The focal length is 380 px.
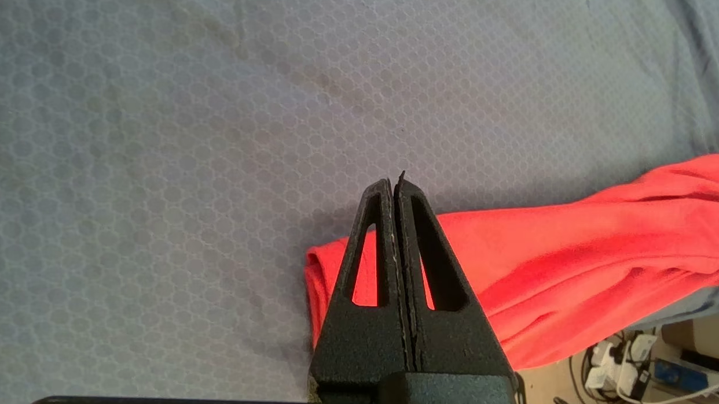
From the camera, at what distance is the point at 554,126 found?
263 mm

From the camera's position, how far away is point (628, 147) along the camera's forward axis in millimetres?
310

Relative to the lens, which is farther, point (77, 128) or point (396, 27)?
point (396, 27)

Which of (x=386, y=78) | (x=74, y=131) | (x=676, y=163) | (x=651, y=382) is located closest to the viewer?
(x=74, y=131)

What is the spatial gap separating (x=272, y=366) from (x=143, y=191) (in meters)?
0.104

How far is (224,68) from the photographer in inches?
6.88

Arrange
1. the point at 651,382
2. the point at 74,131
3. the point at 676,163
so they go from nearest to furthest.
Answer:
1. the point at 74,131
2. the point at 676,163
3. the point at 651,382

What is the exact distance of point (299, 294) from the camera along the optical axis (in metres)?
0.191

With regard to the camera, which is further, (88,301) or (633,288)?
(633,288)

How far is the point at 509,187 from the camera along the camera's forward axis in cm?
24.2

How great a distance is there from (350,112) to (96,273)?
0.452ft

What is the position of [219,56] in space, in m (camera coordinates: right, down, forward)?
(-0.064, -0.067, 0.174)

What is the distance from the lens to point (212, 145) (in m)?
0.173

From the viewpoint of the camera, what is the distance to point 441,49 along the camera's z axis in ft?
0.724

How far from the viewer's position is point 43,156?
0.150 m

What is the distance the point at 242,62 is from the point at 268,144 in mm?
40

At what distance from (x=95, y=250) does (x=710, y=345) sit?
4.887 ft

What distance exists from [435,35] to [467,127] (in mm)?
56

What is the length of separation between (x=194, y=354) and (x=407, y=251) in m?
0.130

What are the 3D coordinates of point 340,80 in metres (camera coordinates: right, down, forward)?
(-0.010, -0.064, 0.199)

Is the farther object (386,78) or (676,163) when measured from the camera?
(676,163)

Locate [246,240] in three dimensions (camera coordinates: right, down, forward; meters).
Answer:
(-0.054, 0.019, 0.181)

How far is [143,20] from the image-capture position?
161 mm
